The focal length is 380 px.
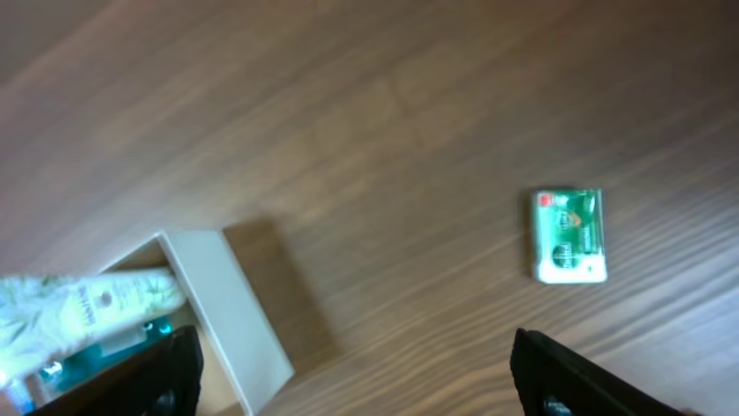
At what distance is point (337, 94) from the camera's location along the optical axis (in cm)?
42.7

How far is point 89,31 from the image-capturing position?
0.485 metres

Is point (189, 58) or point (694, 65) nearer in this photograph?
point (694, 65)

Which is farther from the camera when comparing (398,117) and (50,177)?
(50,177)

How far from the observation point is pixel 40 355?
0.275 meters

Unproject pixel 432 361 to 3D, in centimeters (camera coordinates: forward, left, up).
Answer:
(39.3, -7.0, -16.3)

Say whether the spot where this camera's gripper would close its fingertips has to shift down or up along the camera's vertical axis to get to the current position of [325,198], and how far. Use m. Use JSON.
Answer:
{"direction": "up", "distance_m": 0.044}

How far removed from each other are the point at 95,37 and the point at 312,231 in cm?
38.9

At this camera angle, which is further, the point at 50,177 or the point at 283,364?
the point at 50,177

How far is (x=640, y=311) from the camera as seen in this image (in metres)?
0.365

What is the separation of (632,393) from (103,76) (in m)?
0.600

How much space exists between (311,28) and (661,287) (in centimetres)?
46.1

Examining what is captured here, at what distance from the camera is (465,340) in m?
0.389

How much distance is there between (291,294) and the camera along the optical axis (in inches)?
16.59

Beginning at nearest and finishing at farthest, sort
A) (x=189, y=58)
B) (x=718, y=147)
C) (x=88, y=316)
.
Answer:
(x=88, y=316)
(x=718, y=147)
(x=189, y=58)

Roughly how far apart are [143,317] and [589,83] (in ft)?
1.665

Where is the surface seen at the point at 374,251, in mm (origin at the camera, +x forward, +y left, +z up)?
(409, -9, -49)

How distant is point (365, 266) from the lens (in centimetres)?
41.0

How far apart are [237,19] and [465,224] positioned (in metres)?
0.365

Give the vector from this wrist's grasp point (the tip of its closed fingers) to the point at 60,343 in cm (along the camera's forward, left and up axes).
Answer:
(19.2, 23.6, -7.1)

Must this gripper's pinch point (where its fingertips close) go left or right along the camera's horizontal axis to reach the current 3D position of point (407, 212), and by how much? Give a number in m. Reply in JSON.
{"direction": "right", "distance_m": 0.044}

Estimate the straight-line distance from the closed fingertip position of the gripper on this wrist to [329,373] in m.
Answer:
0.350

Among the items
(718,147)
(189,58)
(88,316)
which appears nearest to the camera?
(88,316)

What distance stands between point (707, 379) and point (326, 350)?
37.2 cm

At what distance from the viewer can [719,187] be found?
0.360m

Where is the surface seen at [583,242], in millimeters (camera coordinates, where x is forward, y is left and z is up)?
(354, -207, -34)

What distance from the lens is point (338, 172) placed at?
421 mm
